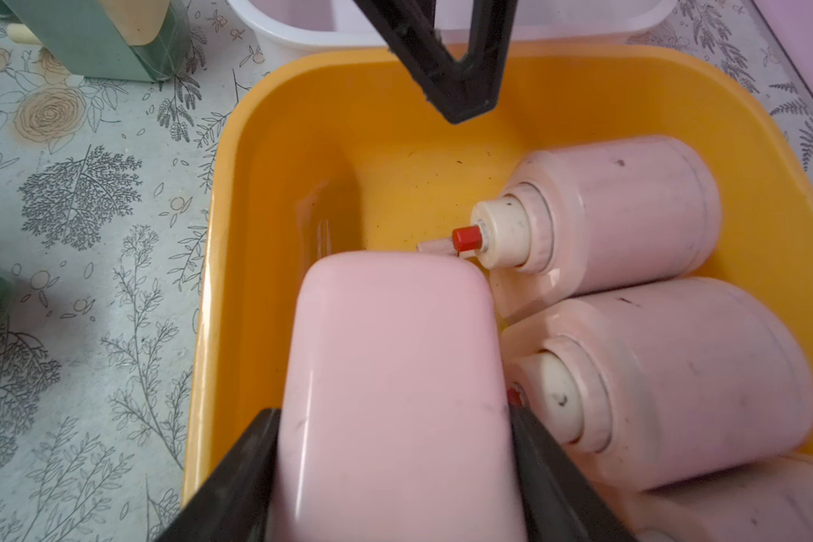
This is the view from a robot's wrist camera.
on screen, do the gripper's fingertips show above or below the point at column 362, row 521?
The gripper's fingertips appear above the point at column 362, row 521 in the image.
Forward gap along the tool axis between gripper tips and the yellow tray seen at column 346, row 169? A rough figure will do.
Still 14 cm.
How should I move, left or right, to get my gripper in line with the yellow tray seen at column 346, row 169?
Left!
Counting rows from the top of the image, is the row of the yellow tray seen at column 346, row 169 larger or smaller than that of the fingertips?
The row number is smaller for the yellow tray seen at column 346, row 169.
